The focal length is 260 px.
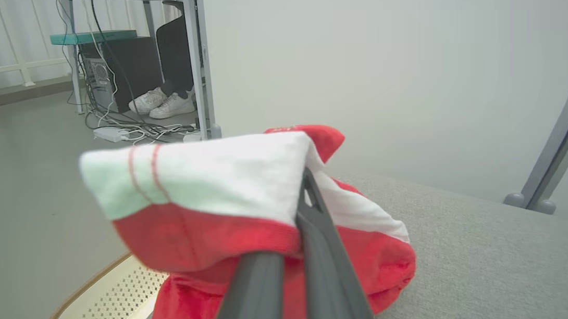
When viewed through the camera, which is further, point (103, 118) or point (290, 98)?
point (103, 118)

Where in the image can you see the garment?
(200, 200)

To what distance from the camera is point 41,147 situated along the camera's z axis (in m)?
1.415

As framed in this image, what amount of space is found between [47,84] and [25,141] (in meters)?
0.992

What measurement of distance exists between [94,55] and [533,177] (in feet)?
7.032

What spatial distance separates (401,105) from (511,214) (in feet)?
1.246

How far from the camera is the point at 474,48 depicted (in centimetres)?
53.8

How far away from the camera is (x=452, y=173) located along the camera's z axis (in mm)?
672

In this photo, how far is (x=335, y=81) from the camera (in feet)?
2.368

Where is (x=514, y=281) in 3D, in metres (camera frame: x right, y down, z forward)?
(0.247, 0.132, 0.250)

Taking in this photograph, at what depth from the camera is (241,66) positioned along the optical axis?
84.6 cm

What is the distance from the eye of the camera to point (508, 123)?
56.5 cm

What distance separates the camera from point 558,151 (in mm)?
543

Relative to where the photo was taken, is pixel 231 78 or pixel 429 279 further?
pixel 231 78

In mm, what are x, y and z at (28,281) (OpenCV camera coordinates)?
(-696, 334, 697)

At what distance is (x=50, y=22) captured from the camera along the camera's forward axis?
213.1 centimetres

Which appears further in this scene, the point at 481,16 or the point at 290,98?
the point at 290,98

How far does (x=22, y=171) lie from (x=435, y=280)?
1690 mm

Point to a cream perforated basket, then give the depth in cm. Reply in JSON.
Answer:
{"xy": [101, 309], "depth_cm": 47.6}
